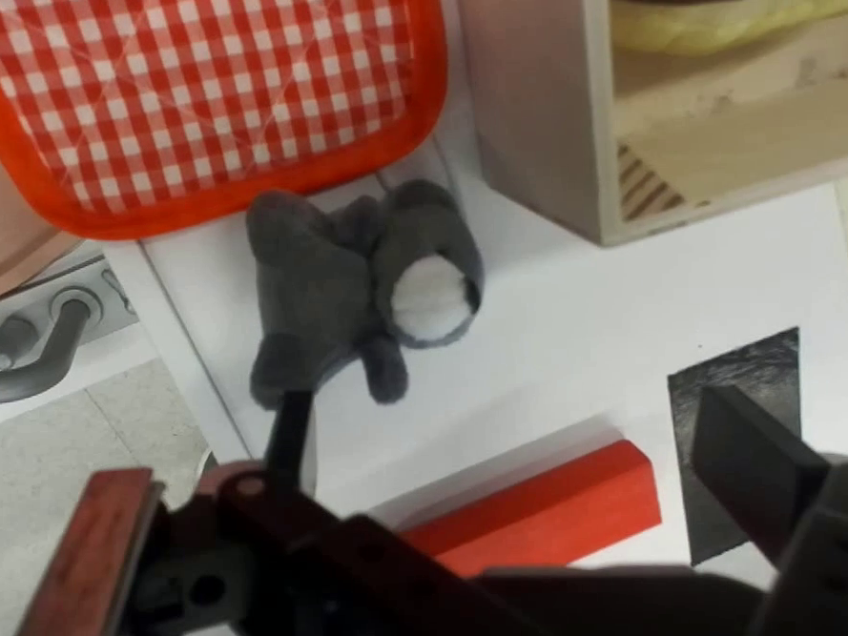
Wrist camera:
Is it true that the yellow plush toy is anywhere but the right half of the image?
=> no
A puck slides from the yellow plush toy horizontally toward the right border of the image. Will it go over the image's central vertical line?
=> no
